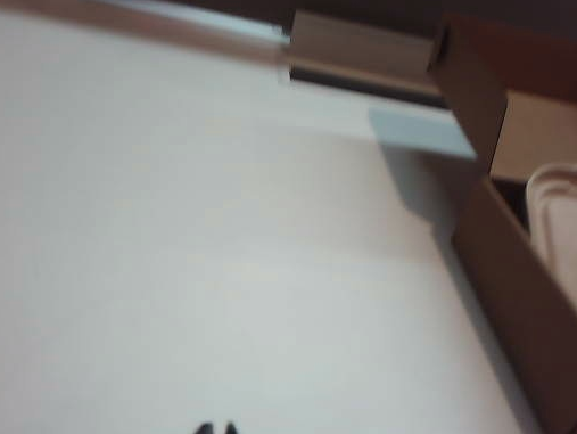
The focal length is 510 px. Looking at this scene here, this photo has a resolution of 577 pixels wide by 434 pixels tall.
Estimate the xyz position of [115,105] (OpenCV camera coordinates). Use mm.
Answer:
(-162, -104, 484)

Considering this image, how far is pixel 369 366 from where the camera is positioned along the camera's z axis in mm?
300

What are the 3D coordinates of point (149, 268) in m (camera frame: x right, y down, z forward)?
(-0.088, 0.032, 0.322)

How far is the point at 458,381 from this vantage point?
308 millimetres

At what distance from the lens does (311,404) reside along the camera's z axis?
268 mm

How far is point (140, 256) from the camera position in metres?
0.329

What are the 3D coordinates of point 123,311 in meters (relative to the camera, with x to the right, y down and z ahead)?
(-0.094, 0.054, 0.290)

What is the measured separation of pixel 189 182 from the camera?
0.409 m

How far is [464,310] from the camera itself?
0.364 m

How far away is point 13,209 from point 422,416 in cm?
28.4

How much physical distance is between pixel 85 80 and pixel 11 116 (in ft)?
0.341

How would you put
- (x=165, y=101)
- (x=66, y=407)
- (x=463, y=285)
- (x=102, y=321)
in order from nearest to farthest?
1. (x=66, y=407)
2. (x=102, y=321)
3. (x=463, y=285)
4. (x=165, y=101)

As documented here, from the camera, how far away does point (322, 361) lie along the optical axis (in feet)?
0.967

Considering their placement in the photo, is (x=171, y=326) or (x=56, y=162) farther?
(x=56, y=162)

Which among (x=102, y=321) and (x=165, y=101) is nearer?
(x=102, y=321)

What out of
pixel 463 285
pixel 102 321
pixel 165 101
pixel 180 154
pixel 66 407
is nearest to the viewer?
pixel 66 407

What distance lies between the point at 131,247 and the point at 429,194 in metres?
0.283

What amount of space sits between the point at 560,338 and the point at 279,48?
0.559 meters

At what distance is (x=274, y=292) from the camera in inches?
13.07

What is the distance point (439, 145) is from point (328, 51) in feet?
0.718

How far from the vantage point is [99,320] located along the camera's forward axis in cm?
28.0

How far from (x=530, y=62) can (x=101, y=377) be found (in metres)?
0.522

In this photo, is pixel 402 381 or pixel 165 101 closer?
pixel 402 381
